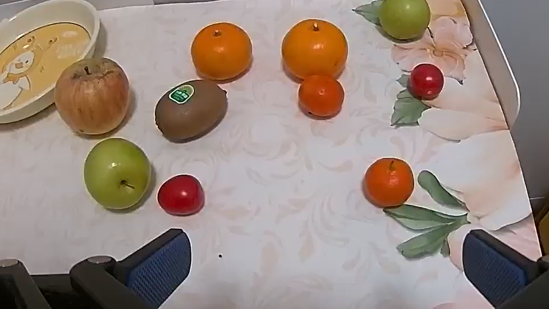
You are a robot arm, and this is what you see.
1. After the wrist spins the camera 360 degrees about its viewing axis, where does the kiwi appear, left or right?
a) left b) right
a
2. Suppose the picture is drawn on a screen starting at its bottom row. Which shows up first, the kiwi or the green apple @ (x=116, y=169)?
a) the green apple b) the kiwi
a
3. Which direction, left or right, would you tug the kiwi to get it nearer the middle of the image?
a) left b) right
b
